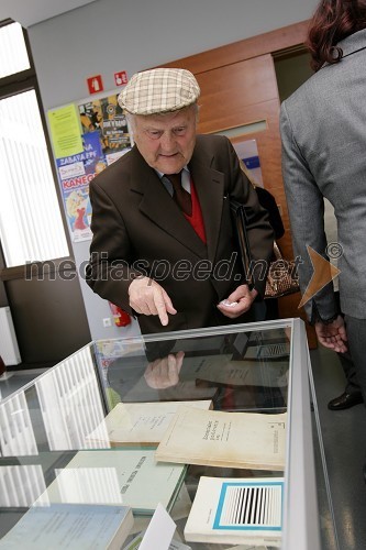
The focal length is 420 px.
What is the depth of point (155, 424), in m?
0.852
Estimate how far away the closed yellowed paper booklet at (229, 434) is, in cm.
70.8
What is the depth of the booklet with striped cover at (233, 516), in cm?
54.5
